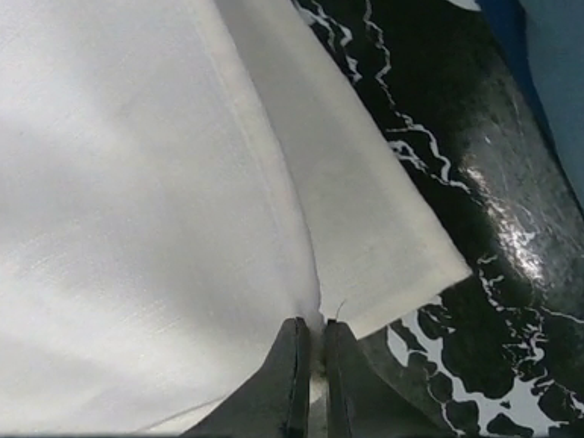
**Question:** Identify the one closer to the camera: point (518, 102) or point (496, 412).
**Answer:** Point (518, 102).

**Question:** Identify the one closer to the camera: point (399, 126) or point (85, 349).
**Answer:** Point (399, 126).

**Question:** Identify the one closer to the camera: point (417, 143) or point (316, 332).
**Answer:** Point (316, 332).

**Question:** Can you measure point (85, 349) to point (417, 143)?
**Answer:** 15.3 cm.

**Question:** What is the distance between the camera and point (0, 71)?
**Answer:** 21.6 cm.

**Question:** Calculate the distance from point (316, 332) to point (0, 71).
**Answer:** 15.6 cm.

